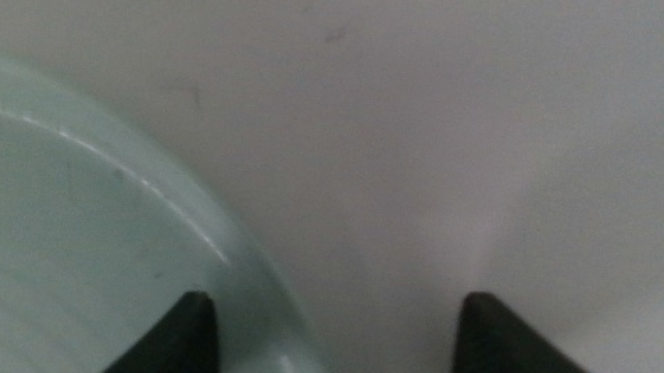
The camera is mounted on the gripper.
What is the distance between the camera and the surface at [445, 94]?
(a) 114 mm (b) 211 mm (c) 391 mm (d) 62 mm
a
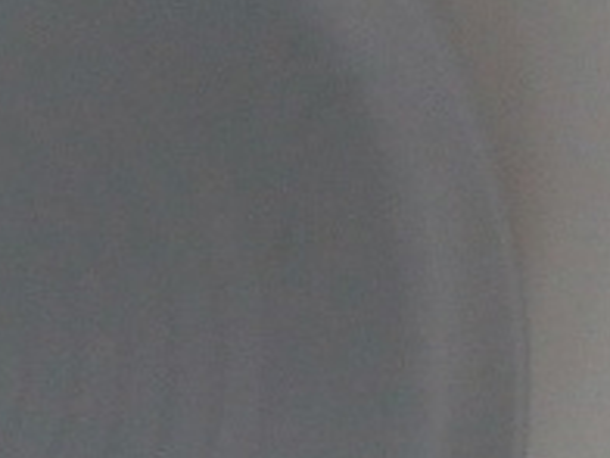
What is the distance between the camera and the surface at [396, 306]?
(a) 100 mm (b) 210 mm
b
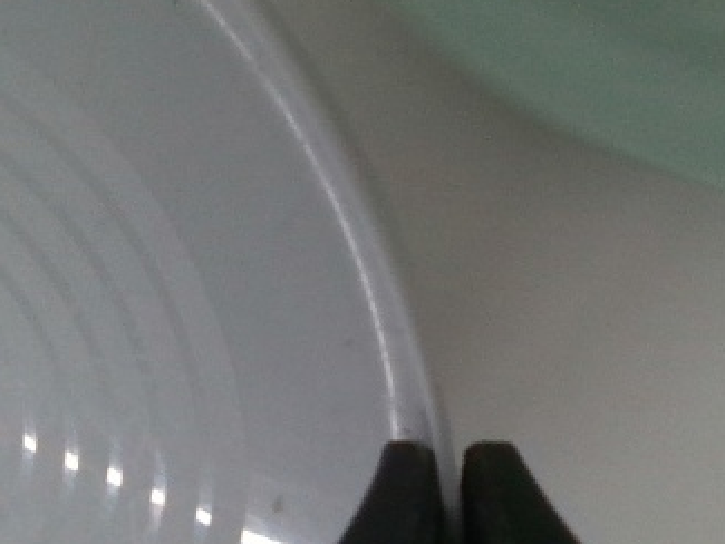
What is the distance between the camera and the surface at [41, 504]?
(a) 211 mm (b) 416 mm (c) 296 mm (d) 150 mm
d
